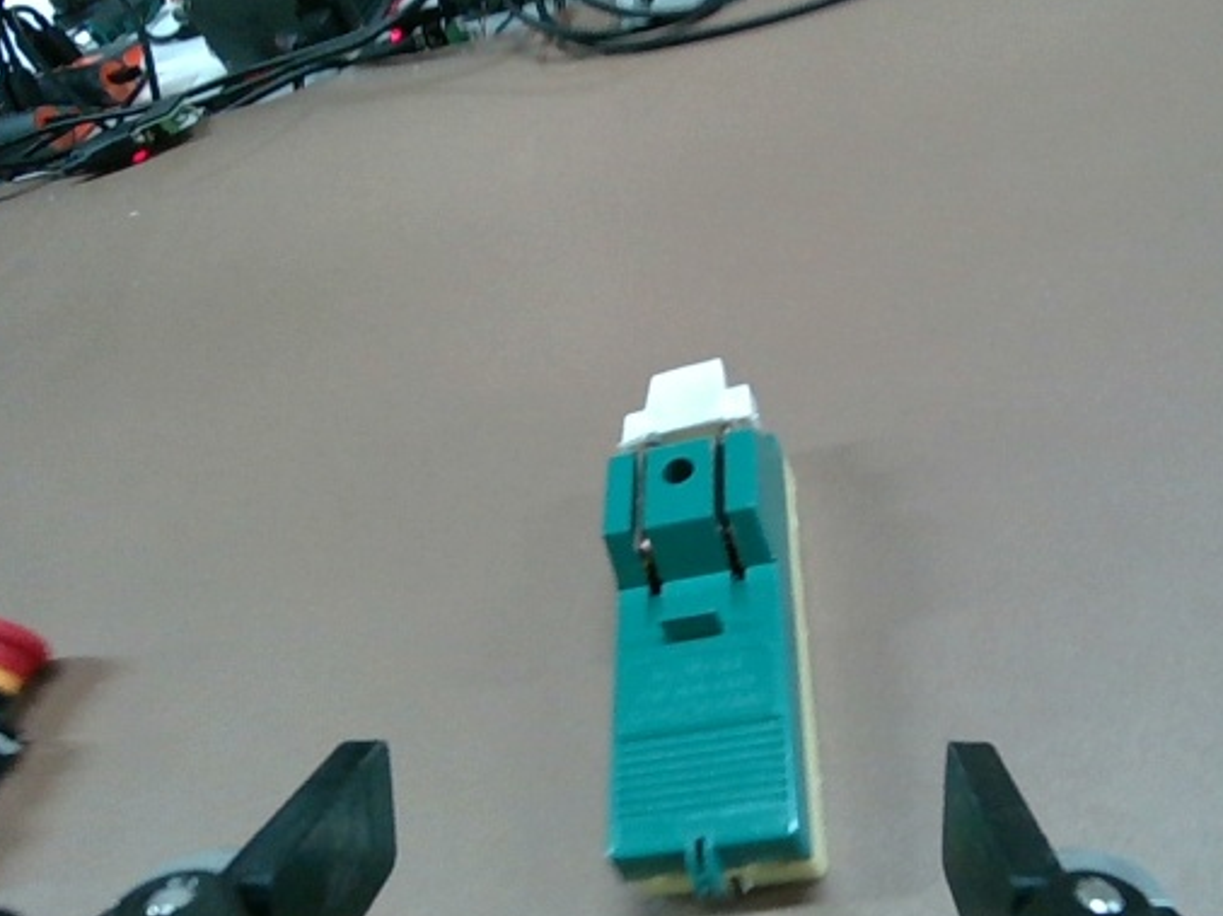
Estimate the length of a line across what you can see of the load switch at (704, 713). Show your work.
Actual size ≈ 14.2 cm
Opposite edges: (675, 371), (721, 901)
Apparent size = √((721 - 675)² + (901 - 371)²) = 532 px
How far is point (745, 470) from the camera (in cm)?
23.6
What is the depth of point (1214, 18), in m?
0.401
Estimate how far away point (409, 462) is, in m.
0.349
